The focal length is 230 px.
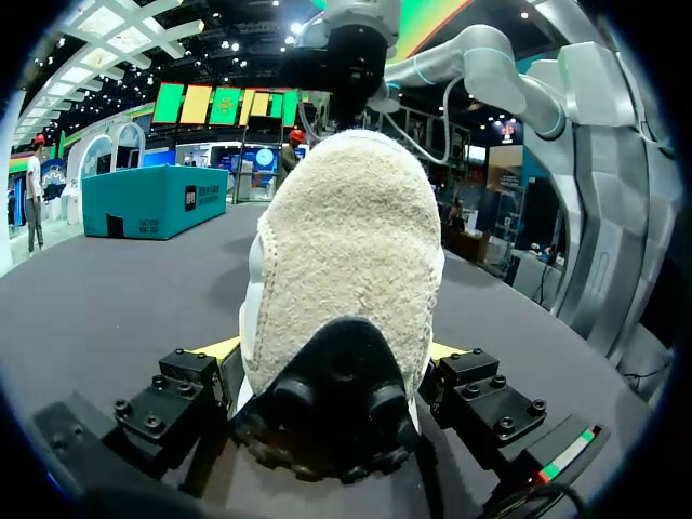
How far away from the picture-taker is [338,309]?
69mm

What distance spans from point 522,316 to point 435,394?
0.801 ft

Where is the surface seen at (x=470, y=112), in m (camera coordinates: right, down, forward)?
(2.925, -3.248, 3.690)

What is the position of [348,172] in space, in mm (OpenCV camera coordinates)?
(3, -30, 74)

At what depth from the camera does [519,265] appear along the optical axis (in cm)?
91.9

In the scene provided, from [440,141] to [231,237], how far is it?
2.639 m

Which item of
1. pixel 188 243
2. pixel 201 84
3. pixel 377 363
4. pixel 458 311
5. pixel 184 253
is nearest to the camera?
pixel 377 363

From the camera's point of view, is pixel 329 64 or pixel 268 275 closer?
pixel 268 275

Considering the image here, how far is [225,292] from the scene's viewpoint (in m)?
0.209

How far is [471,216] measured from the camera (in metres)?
3.361

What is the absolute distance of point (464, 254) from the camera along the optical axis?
124.22 inches

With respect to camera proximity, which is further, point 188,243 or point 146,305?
point 188,243

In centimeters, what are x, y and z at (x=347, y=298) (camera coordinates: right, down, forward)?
(0.3, 1.2, 7.0)

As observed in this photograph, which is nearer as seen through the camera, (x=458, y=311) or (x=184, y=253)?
(x=458, y=311)

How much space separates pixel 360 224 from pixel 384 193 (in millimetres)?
14

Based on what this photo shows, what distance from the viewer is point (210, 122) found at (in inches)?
163.94

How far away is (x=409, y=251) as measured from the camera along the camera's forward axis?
0.074 metres

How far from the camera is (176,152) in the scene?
4163 mm

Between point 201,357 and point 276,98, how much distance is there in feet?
9.999

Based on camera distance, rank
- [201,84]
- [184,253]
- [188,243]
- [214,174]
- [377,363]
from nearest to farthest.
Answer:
1. [377,363]
2. [184,253]
3. [188,243]
4. [214,174]
5. [201,84]

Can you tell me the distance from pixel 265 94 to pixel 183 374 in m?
2.986

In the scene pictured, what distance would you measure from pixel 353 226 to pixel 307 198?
0.059ft

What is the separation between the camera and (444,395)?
2.80 inches
